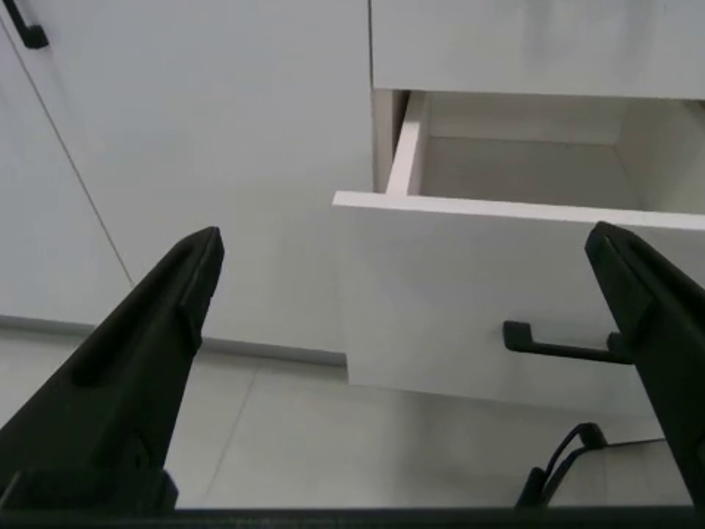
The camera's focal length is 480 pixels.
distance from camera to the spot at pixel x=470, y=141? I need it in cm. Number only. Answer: 73.1
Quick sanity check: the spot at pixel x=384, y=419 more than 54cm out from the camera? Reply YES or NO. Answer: YES.
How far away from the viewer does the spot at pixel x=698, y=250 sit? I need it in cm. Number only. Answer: 31.4
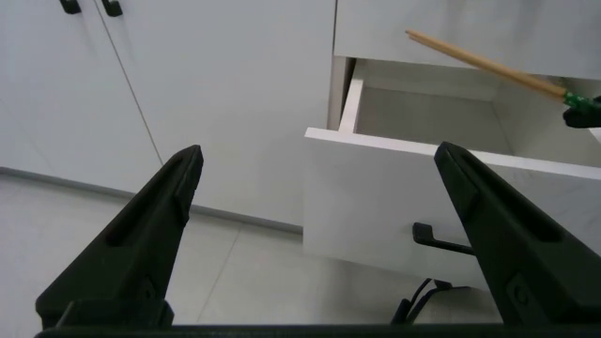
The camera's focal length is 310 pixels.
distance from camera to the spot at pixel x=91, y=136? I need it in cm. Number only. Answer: 69.4
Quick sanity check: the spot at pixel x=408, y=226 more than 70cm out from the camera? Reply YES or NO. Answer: NO.
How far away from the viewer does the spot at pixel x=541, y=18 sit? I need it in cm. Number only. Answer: 37.6
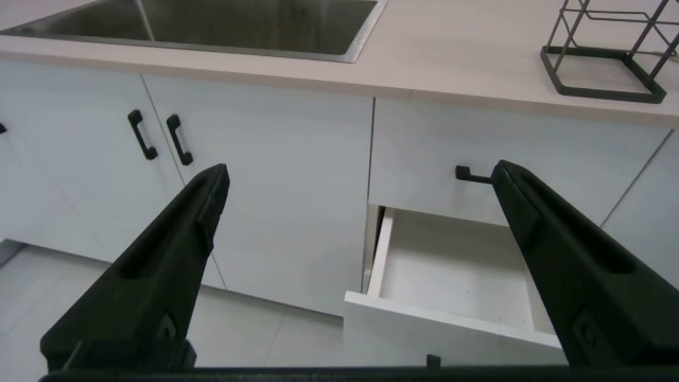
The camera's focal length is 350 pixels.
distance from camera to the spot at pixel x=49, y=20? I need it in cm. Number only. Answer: 72.9
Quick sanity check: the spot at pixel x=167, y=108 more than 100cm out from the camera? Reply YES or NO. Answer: NO.
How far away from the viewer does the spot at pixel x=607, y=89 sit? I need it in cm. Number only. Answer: 45.9
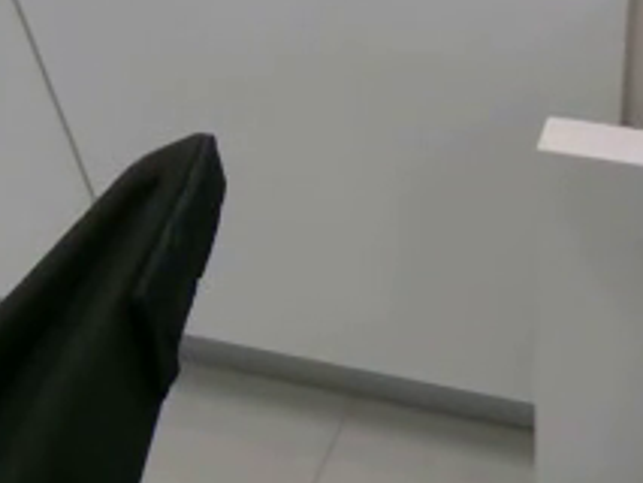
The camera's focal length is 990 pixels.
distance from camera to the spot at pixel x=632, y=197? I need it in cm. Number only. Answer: 31.4
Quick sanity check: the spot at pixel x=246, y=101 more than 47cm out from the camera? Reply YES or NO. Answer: YES.
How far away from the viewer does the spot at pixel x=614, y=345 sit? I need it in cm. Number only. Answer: 36.6
